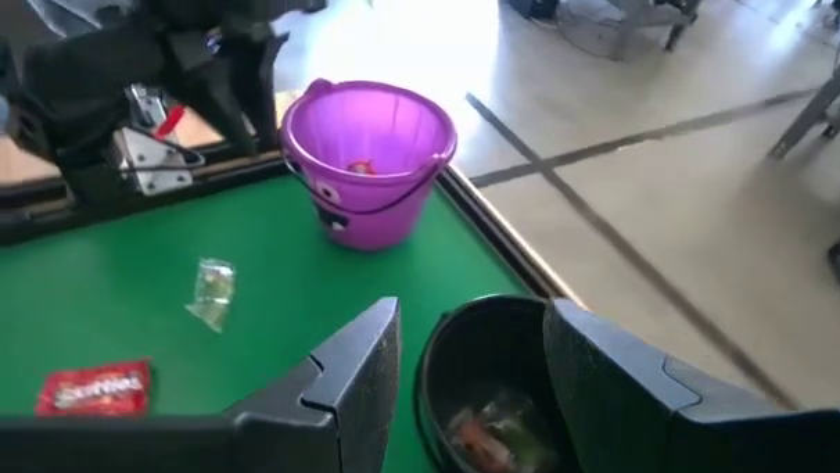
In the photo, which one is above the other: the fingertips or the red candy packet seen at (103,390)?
The fingertips.
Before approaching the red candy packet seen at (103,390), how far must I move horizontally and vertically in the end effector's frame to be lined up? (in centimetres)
Left by 28.0cm / down by 17.7cm.
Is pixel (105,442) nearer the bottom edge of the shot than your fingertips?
Yes.
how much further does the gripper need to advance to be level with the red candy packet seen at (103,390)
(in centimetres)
Around 19.6cm.
